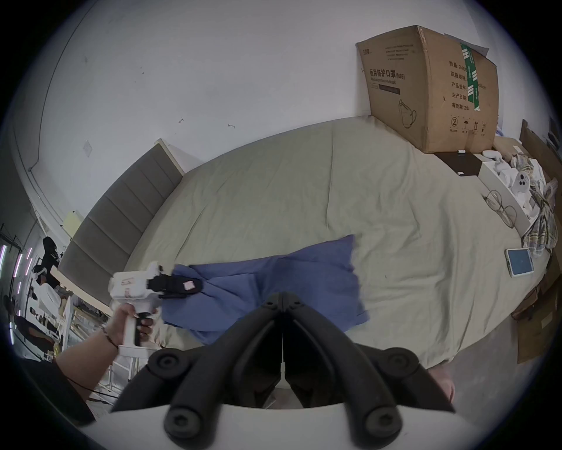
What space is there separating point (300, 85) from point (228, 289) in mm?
1073

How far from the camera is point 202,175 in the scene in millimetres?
943

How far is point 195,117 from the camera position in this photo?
0.89m

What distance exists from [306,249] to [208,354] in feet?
1.01

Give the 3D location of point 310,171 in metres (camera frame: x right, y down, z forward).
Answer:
(0.102, -0.182, 0.543)

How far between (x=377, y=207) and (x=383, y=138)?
44.3 cm

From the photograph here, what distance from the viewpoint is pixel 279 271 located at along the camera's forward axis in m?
0.32

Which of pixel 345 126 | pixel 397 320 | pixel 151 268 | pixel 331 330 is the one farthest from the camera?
pixel 345 126

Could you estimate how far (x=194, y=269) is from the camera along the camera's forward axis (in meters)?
0.40

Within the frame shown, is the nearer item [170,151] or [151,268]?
[151,268]

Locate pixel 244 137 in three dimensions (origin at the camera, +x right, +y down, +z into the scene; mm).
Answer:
(-248, -599, 1023)

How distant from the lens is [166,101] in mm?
759

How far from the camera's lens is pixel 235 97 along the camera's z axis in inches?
31.96

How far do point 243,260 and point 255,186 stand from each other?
1.015 feet

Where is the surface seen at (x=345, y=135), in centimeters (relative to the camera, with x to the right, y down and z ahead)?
(30.4, -42.0, 66.7)

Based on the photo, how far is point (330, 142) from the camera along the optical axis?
65.7 centimetres

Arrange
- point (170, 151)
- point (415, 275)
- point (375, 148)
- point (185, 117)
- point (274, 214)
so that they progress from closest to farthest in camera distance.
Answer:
point (415, 275), point (274, 214), point (375, 148), point (185, 117), point (170, 151)

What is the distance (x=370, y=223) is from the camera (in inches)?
13.31

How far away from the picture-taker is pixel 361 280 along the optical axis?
0.27 metres

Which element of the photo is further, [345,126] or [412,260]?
[345,126]

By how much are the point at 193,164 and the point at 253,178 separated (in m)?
0.85

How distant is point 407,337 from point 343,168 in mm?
491

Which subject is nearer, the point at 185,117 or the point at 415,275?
the point at 415,275
